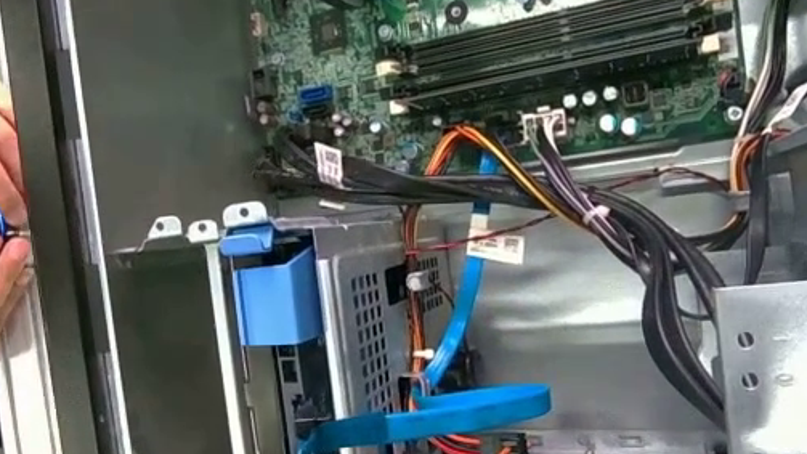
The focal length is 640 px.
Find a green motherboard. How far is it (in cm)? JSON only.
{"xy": [509, 10], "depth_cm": 31.4}
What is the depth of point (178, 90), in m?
0.298
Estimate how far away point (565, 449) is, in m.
0.327
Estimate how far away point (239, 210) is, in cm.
21.3
